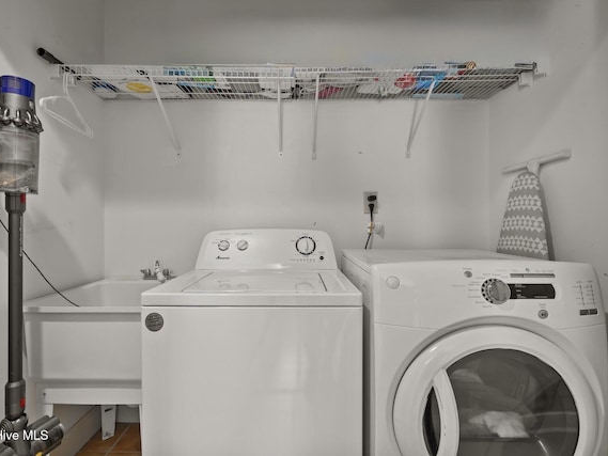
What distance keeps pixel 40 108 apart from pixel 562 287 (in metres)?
1.97

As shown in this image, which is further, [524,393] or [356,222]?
[356,222]

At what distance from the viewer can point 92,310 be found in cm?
116

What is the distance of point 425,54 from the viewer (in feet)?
6.03

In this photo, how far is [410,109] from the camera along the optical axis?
185cm

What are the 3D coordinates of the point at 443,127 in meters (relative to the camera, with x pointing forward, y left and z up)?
(1.88, -0.79, 0.57)

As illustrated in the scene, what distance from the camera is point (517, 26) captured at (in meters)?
1.82

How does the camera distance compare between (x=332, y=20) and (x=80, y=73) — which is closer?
(x=80, y=73)

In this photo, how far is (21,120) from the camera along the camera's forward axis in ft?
2.93

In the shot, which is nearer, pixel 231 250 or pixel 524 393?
pixel 524 393

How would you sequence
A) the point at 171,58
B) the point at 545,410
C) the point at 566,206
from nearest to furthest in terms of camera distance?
1. the point at 545,410
2. the point at 566,206
3. the point at 171,58

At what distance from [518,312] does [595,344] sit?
0.81 ft

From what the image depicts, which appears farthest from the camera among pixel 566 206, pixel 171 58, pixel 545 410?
pixel 171 58

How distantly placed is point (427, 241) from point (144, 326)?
151 cm

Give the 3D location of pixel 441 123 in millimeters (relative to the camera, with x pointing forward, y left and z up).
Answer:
(1880, -774, 590)

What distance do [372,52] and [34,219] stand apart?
1804 mm

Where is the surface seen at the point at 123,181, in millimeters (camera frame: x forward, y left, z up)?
(1800, 1010, 263)

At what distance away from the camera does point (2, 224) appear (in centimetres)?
108

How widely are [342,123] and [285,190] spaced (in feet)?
1.62

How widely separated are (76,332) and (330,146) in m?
1.45

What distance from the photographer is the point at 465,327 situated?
1.01m

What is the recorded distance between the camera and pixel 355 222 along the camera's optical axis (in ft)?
6.10

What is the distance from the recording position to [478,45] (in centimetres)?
184
